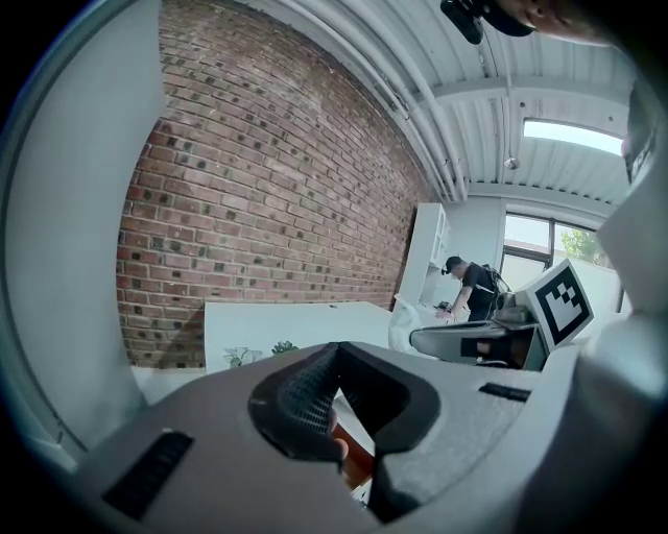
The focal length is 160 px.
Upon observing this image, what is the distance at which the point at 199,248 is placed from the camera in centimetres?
54.8

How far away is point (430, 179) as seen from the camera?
6.712 feet

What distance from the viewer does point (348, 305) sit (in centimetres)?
119.5

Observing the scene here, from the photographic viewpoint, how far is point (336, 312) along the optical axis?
3.174ft

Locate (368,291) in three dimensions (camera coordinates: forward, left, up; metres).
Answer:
(1.439, -0.306, -0.244)

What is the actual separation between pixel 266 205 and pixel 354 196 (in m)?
0.632

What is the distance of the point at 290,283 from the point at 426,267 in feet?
4.620

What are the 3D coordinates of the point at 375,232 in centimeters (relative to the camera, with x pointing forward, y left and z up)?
(132.0, -33.7, 28.7)

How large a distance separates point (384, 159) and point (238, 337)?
1618mm

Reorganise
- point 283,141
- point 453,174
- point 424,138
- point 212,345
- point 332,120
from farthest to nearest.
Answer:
point 453,174, point 424,138, point 332,120, point 283,141, point 212,345

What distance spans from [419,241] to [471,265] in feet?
2.148

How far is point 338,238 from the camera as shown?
1.060 meters

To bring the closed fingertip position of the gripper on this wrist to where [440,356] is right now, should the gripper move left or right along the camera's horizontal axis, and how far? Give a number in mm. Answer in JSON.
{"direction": "right", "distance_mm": 107}

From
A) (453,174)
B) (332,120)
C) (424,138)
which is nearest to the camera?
(332,120)

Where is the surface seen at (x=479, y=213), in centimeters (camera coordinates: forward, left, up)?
(212.7, -251.3, 91.5)

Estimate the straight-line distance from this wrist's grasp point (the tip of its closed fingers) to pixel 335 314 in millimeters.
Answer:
859

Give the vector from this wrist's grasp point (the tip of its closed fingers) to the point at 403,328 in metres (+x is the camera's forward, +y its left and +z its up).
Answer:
(0.067, -0.074, -0.023)

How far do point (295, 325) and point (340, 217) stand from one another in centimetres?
73.2

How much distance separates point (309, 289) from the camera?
3.227 ft

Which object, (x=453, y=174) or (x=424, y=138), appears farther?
(x=453, y=174)

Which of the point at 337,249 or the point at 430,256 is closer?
the point at 337,249

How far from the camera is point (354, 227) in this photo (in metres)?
1.141

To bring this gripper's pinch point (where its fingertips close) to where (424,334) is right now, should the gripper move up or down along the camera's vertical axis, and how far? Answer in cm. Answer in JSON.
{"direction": "down", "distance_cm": 2.6}

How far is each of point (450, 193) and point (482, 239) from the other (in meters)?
0.957

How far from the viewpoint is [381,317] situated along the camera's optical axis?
107.4 centimetres

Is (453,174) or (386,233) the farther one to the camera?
(453,174)

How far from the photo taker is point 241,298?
712 millimetres
